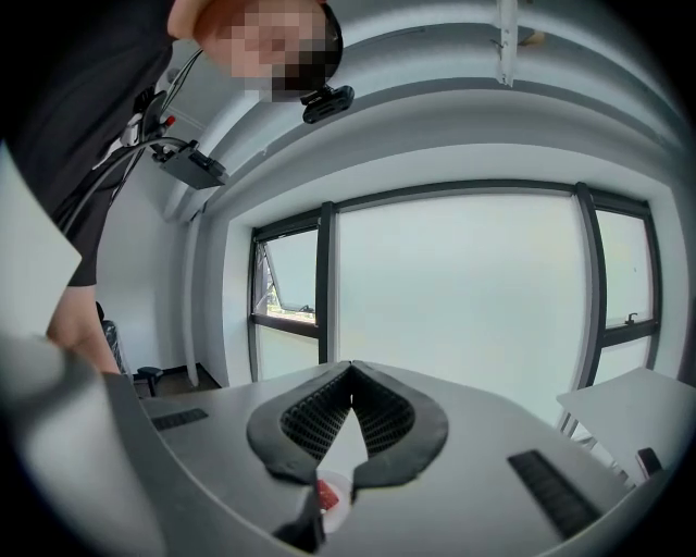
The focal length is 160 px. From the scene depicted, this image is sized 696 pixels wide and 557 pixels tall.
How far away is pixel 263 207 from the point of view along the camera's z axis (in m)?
1.040

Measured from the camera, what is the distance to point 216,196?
118.8cm

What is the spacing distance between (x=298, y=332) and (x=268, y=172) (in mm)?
1149

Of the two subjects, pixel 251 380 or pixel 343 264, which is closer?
pixel 343 264

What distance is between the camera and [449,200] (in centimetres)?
78.5

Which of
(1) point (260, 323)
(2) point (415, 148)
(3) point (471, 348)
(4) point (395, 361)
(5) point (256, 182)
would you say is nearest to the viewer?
(2) point (415, 148)

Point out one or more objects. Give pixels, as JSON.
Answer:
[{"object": "meat", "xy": [325, 495]}]

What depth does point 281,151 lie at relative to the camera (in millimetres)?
802

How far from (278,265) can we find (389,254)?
993mm

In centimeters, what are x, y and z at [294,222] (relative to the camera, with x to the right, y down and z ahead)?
(-43.7, -42.8, 120.1)

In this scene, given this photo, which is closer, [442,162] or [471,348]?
[442,162]

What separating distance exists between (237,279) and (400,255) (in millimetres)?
1349

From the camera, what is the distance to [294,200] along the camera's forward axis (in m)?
0.989

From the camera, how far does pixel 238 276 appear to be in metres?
1.302

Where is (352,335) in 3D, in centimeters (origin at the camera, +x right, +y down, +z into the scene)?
(1.4, 36.9, 101.7)

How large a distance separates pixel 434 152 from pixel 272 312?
1661 mm

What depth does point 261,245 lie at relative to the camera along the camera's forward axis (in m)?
1.422

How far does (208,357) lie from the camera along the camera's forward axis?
56.34 inches
